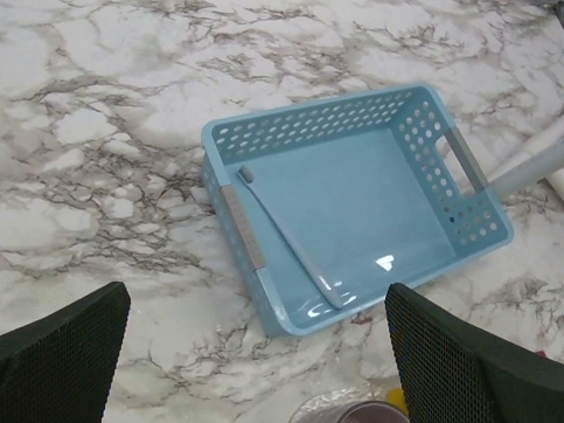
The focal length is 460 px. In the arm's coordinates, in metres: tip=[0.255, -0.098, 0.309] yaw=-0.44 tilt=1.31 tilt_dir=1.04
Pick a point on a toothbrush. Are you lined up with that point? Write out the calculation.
Toothbrush: pixel (315, 274)
Spot straight below the gripper: (165, 386)
Gap right in the picture: about 0.143 m
Gap up in the picture: about 0.117 m
Picture right, in the arm's axes = (cos(yaw), sin(yaw)) = (cos(-0.44), sin(-0.44)) = (0.905, -0.426)
Picture up, in the arm's axes = (-sin(yaw), cos(yaw)) = (0.426, 0.905)
Move = gap right * picture right + gap up * picture up = 0.143 * (0.905, -0.426) + 0.117 * (0.426, 0.905) = (0.179, 0.045) m
Goal = tip + move = (0.255, -0.098) + (0.179, 0.045) = (0.434, -0.053) m
Length of the move = sqrt(0.179^2 + 0.045^2) = 0.185 m
Lined up (within 0.02 m)? 0.185 >= 0.02, so no
